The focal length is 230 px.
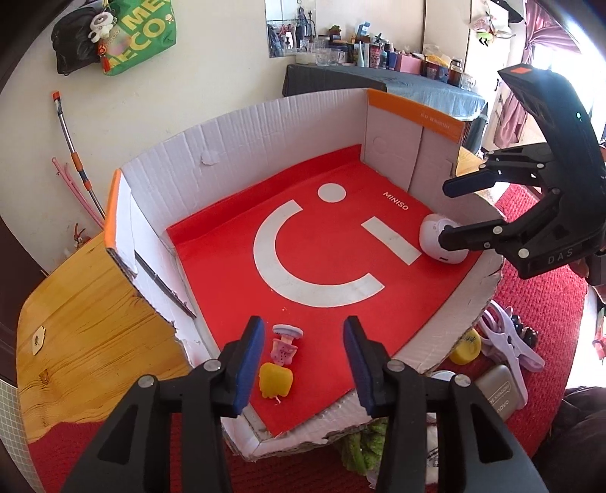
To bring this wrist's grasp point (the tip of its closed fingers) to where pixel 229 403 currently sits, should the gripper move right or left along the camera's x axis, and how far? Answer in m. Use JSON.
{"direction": "left", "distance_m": 0.024}

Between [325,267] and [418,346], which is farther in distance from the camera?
[325,267]

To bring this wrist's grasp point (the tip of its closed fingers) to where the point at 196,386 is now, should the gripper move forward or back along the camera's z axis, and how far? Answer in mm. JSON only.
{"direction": "back", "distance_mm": 67}

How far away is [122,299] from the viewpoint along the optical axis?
189 mm

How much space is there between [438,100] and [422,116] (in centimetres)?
92.0

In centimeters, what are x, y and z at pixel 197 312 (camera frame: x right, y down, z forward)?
(-8.8, 4.2, 17.7)

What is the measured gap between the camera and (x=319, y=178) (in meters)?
0.260

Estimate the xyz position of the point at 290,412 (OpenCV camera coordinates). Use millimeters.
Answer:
(-8, 97, 128)

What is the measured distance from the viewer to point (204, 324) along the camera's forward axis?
0.558 feet

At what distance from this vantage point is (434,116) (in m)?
0.160

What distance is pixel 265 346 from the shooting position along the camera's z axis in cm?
15.7

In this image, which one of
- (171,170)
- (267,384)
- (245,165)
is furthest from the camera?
(245,165)

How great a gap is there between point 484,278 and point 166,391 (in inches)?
8.18

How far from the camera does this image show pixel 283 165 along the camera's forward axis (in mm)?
229

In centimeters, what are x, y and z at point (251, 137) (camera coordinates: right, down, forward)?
(-4.7, -11.6, 19.0)

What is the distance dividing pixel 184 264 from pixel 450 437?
22.9 centimetres

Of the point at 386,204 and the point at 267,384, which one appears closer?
the point at 267,384

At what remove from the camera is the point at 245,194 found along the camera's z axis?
0.732ft

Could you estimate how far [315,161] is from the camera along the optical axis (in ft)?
0.808

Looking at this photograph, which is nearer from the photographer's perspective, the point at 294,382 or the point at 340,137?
the point at 294,382

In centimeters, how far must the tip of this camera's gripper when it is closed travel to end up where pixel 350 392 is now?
6.2

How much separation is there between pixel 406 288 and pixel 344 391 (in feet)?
0.314

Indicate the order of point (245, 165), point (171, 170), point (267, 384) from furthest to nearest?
point (245, 165)
point (171, 170)
point (267, 384)

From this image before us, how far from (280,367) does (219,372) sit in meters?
0.069

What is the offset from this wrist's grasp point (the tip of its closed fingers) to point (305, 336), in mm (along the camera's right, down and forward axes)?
(2, 18, 30)

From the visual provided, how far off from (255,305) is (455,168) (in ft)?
0.725

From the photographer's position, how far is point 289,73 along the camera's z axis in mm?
900
